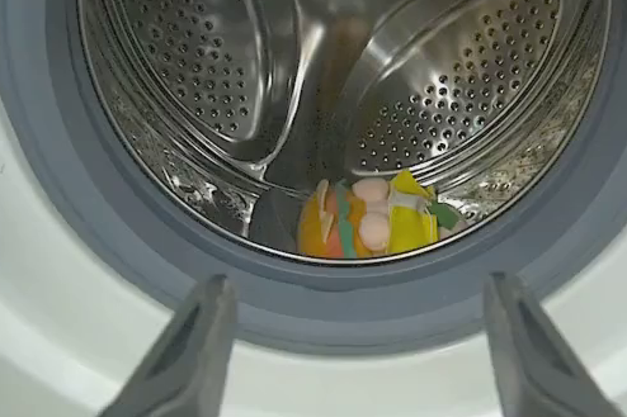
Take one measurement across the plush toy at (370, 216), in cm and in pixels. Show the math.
Actual span ≈ 14.3 cm
Opposite edges: (300, 224), (451, 207)
Apparent span = sqrt((451 - 300)^2 + (224 - 207)^2) = 152 px
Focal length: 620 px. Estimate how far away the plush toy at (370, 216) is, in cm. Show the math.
Depth = focal length * actual span / apparent span = 620 * 14.3 / 152 = 58.3 cm
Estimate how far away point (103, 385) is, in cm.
39.3
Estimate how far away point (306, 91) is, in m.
0.681
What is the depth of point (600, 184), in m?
0.338
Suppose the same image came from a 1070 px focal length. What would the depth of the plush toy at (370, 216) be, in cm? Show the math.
Depth = focal length * actual span / apparent span = 1070 * 14.3 / 152 = 100.7 cm
